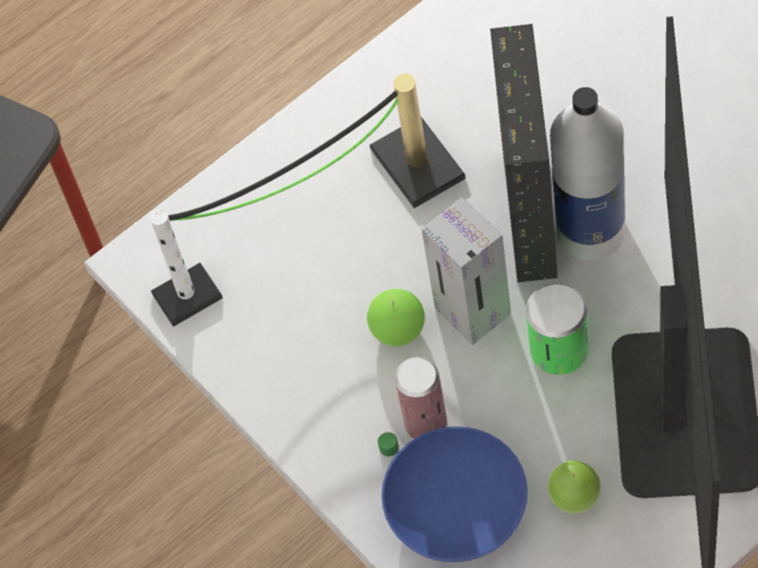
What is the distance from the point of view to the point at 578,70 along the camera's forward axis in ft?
10.30

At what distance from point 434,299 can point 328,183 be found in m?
0.24

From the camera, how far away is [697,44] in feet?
10.31

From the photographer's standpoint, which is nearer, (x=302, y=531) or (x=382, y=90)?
(x=382, y=90)

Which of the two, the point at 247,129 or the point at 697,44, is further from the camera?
the point at 247,129

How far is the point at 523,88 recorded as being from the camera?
109.96 inches

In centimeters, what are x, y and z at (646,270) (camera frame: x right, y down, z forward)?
(33.8, -1.7, 298.6)

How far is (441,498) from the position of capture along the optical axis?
2.86 meters

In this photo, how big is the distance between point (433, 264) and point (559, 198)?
0.18 meters

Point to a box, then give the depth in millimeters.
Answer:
[525,151], 2751 millimeters

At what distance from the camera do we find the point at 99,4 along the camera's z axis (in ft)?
14.32

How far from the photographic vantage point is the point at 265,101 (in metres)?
4.22

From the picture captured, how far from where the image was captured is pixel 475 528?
2.84m

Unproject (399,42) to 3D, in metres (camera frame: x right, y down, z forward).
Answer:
(0.027, -0.327, 3.191)

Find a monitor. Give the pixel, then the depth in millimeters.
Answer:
[678,379], 2741 millimeters

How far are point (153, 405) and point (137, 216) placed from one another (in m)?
0.37

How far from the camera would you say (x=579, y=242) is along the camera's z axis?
296.6cm

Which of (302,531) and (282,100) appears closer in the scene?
(302,531)

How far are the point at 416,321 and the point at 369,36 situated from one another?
1.43 meters
